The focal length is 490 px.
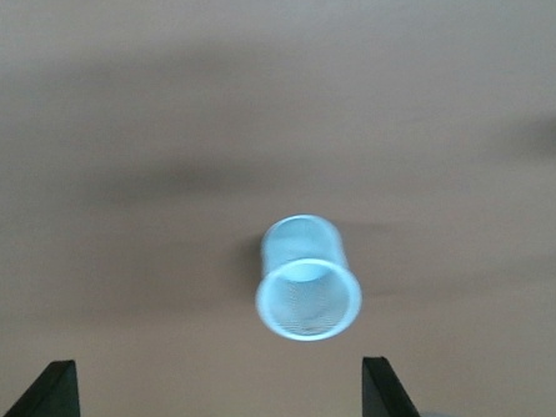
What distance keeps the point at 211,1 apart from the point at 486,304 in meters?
0.441

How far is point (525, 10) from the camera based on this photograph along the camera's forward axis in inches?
17.37

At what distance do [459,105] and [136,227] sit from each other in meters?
0.355

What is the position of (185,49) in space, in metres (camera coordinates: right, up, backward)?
(-0.088, 0.151, -0.450)

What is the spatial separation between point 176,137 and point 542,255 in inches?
16.25

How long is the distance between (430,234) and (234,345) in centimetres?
26.2

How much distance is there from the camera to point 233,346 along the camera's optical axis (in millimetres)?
585

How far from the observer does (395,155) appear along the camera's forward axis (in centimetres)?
49.4

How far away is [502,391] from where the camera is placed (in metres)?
0.614

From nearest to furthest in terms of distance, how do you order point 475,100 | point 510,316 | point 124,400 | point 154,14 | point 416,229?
point 154,14 < point 475,100 < point 416,229 < point 510,316 < point 124,400

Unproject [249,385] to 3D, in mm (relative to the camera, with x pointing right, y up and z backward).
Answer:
(-37, -220, -609)

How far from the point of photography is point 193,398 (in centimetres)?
61.8

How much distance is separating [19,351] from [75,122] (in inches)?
12.20

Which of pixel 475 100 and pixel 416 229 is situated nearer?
pixel 475 100

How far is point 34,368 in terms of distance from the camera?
1.965 feet

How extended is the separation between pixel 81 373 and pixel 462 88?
0.551 metres

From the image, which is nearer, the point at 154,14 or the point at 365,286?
the point at 154,14

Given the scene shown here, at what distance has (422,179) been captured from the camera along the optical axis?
504mm

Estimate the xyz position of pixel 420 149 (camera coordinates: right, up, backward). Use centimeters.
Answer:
(14.2, 6.0, -49.1)

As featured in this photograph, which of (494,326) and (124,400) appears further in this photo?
(124,400)

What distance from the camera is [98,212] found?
1.690 feet

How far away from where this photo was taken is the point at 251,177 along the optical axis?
501 mm

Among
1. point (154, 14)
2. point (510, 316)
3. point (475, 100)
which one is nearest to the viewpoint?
point (154, 14)
